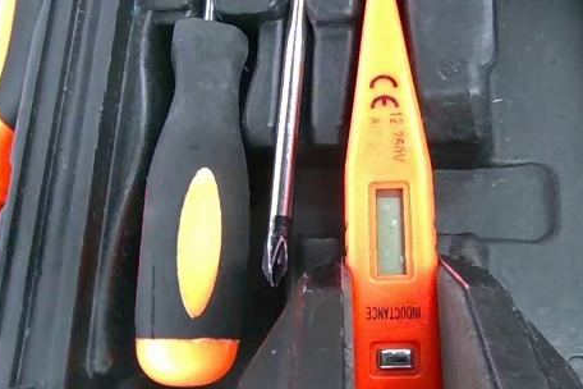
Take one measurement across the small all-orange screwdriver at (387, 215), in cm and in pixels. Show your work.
Real span ≈ 1.6 cm
Edges: (346, 217), (434, 213)
Span in pixels = √((434 - 346)² + (217 - 213)²) = 88 px
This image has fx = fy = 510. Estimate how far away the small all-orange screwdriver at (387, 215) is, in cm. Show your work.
Distance = focal length · real span / span in pixels = 510 · 1.6 / 88 = 9.3 cm
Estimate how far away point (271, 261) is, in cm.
10.8
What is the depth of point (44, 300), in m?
0.106
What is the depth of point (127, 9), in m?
0.120
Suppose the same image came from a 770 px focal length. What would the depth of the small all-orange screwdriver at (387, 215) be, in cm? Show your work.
Distance = focal length · real span / span in pixels = 770 · 1.6 / 88 = 14.0 cm
